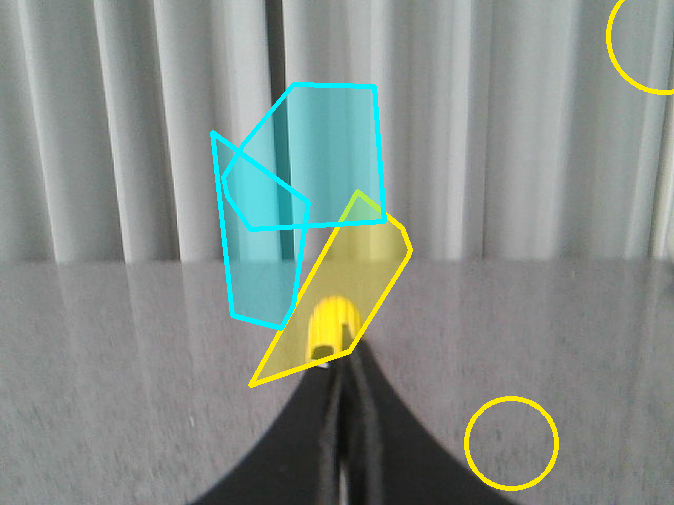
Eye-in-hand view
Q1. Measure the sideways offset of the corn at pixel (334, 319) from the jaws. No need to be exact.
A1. left: 5 mm

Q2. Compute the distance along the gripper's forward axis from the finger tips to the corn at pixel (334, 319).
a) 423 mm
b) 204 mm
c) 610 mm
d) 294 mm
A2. d)

